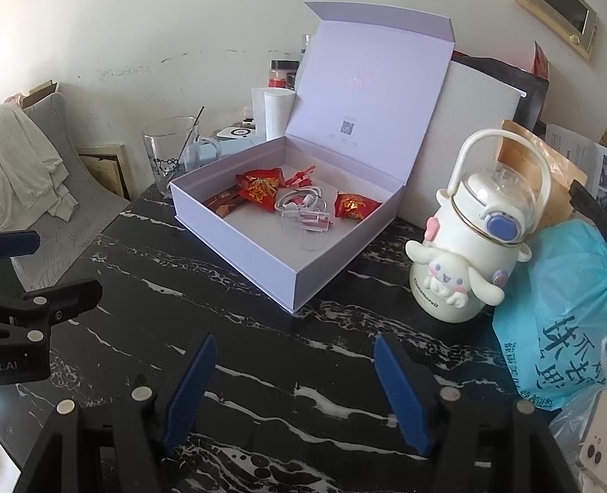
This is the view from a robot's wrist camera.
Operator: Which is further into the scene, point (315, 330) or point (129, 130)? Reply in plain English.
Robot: In terms of distance to the camera, between point (315, 330) and point (129, 130) the larger belongs to point (129, 130).
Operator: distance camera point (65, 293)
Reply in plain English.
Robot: Point (65, 293) sits 10.0 cm from the camera.
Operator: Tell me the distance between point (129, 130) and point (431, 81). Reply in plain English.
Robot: The real-world distance between point (129, 130) and point (431, 81) is approximately 87.0 cm.
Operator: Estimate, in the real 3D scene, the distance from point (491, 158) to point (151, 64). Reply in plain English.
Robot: As the crow flies, point (491, 158) to point (151, 64) is 81.8 cm.
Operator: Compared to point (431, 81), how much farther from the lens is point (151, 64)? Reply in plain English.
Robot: The distance from the camera to point (151, 64) exceeds that to point (431, 81) by 28.2 cm.
